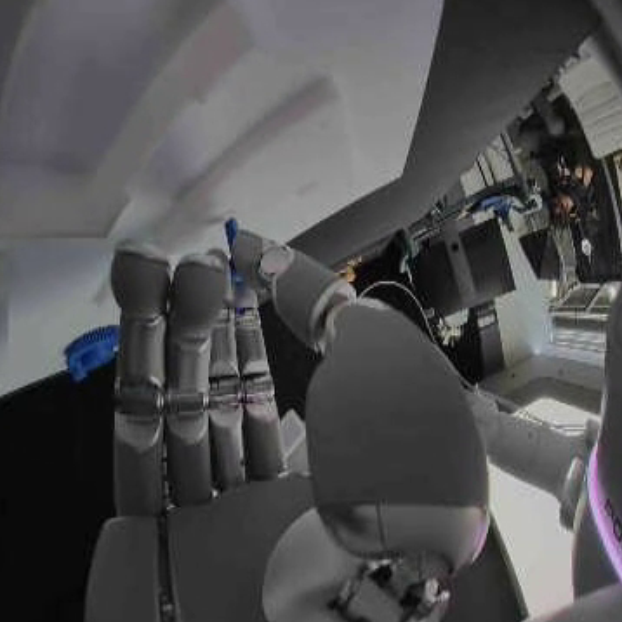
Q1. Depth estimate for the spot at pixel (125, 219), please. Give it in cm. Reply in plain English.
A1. The depth of the spot at pixel (125, 219) is 8.0 cm.

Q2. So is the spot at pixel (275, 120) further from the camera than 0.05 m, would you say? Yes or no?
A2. yes

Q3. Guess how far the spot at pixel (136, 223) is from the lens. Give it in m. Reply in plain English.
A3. Looking through the camera, the spot at pixel (136, 223) is about 0.087 m away.

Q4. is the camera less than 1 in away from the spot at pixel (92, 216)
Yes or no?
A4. no

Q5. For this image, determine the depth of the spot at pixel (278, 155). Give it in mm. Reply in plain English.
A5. The z-distance from the camera to the spot at pixel (278, 155) is 103 mm.

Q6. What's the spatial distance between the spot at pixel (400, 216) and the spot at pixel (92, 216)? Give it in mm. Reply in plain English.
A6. The actual distance between the spot at pixel (400, 216) and the spot at pixel (92, 216) is close to 450 mm.

